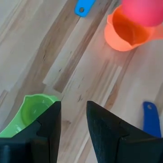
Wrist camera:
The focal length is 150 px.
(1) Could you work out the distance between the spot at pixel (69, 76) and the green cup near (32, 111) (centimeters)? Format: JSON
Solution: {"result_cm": 10.3}
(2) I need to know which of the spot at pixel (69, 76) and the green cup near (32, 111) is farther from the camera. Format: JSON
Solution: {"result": "spot at pixel (69, 76)"}
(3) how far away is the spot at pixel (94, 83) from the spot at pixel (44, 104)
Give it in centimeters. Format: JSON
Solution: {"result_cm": 11.5}
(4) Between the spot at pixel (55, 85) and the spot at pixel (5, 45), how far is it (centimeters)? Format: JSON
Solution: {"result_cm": 13.0}
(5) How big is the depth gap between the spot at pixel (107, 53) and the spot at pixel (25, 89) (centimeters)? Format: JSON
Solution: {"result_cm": 5.3}
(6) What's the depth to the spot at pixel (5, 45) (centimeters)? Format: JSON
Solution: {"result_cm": 27.7}
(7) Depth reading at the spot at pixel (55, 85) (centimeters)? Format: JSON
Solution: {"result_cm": 28.8}
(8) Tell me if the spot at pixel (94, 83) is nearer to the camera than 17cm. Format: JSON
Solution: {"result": false}
